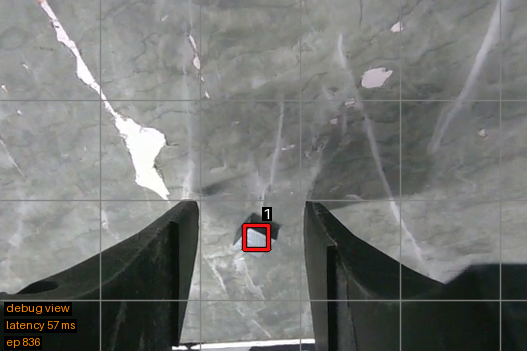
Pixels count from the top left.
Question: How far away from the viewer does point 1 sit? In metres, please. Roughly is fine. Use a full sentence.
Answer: Looking through the camera, point 1 is about 0.16 metres away.

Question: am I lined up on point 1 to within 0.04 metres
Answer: yes

